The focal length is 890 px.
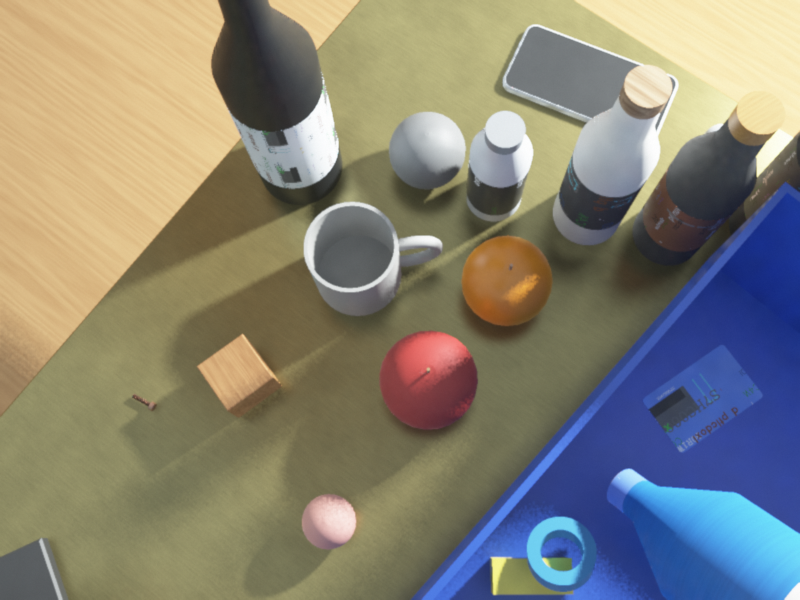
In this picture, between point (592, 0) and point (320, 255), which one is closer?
point (320, 255)

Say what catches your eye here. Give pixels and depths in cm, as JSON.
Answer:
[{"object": "block", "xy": [521, 576], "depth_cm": 68.1}]

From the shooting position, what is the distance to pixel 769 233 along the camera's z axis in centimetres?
66.5

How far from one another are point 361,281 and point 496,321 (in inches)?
5.03

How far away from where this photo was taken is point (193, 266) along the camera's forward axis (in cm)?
78.8

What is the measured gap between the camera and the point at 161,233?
797 millimetres

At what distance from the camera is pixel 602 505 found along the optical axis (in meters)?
0.72

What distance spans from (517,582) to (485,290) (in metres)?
0.23

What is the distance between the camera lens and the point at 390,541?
72.2 cm

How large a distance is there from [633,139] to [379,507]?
1.159ft

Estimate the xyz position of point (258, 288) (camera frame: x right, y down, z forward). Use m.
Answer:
(-0.125, -0.010, 0.781)

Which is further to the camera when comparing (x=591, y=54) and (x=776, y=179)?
(x=591, y=54)

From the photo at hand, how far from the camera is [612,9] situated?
167.8 centimetres

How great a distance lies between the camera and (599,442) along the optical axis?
28.89 inches

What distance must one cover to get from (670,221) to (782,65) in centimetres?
113.0

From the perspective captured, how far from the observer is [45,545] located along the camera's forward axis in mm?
720

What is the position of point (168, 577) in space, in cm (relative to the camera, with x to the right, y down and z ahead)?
(-18.8, 22.5, 72.1)

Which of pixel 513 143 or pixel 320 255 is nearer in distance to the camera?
pixel 513 143
